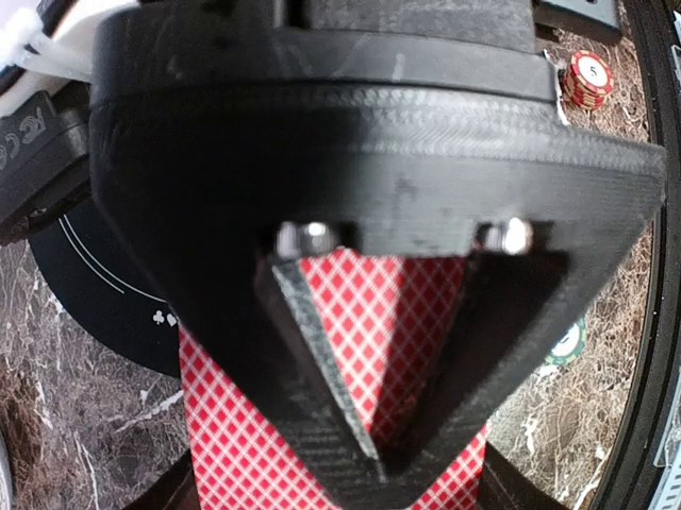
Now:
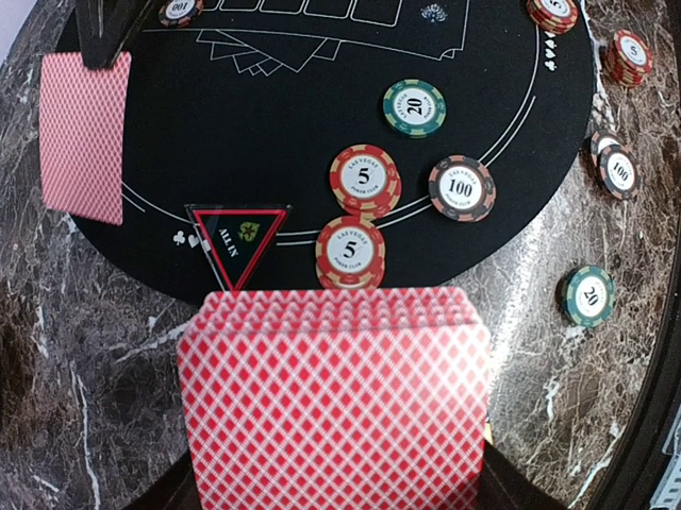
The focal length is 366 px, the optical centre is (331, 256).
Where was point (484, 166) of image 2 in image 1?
hidden
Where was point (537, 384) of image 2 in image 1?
[515, 423]
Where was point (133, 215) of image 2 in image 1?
[114, 296]
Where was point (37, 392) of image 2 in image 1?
[46, 460]
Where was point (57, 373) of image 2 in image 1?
[63, 443]
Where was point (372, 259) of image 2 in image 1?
hidden
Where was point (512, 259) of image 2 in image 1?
hidden
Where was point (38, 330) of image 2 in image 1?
[40, 404]
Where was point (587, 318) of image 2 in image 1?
[560, 357]
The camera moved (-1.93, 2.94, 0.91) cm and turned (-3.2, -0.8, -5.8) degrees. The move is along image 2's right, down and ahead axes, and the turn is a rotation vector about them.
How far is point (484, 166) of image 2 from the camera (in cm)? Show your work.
Same point in image 1: hidden, so can't triangulate
Estimated depth ~ 21.1 cm
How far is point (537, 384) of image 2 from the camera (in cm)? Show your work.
Same point in image 1: (515, 423)
Lens distortion: too large to triangulate
Estimated depth ~ 20.2 cm
